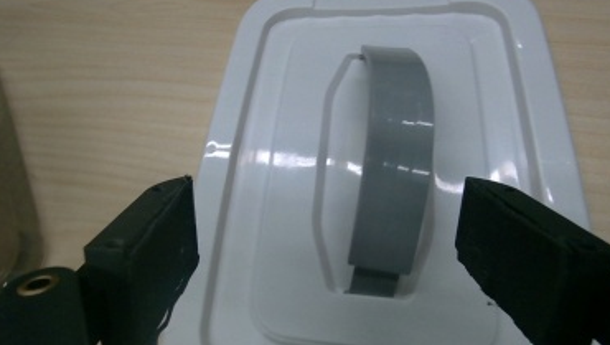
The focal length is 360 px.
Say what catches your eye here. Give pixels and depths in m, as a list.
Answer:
- white bin lid (391,182): 0.133 m

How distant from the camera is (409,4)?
21.3 centimetres

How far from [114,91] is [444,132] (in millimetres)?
199

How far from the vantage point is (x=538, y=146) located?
0.568 feet

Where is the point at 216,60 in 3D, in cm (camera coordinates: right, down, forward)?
(-5.6, -7.0, 22.3)

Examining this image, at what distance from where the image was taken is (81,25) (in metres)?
0.256

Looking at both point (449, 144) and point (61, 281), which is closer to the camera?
point (61, 281)

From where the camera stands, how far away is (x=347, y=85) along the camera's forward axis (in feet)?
0.661

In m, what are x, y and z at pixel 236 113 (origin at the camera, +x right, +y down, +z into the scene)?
(-0.039, -0.033, 0.201)

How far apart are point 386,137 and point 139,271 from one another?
0.099 meters

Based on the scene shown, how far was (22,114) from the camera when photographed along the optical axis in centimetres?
22.7

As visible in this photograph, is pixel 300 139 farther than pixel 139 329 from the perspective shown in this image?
Yes

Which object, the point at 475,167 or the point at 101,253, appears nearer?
the point at 101,253

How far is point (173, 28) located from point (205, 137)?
0.307 feet

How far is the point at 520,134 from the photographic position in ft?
0.582

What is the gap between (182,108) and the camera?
21.1 centimetres

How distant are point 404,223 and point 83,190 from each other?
175mm

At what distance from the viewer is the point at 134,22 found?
0.249 metres
